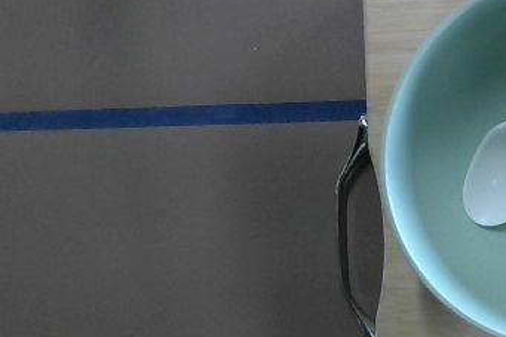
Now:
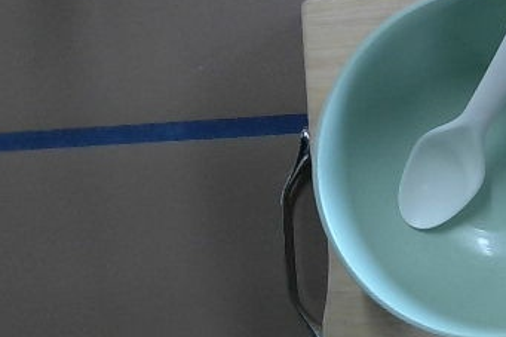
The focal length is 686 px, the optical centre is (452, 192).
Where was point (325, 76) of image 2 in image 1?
[385, 61]
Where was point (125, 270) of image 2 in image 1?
[172, 257]
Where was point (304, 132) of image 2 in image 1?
[362, 120]
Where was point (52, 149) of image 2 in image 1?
[101, 129]
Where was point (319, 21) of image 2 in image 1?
[381, 3]
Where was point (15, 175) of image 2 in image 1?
[62, 155]
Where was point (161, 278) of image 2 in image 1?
[208, 266]
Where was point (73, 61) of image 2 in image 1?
[124, 39]
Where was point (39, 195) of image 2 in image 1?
[86, 176]
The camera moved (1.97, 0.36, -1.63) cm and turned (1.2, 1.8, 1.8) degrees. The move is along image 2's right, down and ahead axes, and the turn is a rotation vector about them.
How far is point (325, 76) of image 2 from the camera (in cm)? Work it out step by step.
In image 1: (385, 61)
Lens distortion: small
Without the rotation = (385, 61) rotated by (-1.2, -1.8, -1.8) degrees = (360, 78)
Shift in x = 360 - 325 = 35 px
Pixels from centre = 360 - 452 = -92 px
Depth = (focal length · move right - pixels from centre · move ahead) / shift = (686 · 1.97 - (-92) · (-1.63)) / 35 = (1351.42 - 149.96) / 35 = 1201.46 / 35 = 34.3 cm
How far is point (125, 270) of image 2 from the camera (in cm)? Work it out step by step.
In image 1: (172, 257)
Lens distortion: small
Without the rotation = (172, 257) rotated by (-1.2, -1.8, -1.8) degrees = (148, 282)
Shift in x = 148 - 125 = 23 px
Pixels from centre = 148 - 452 = -304 px
Depth = (focal length · move right - pixels from centre · move ahead) / shift = (686 · 1.97 - (-304) · (-1.63)) / 23 = (1351.42 - 495.52) / 23 = 855.9 / 23 = 37.2 cm
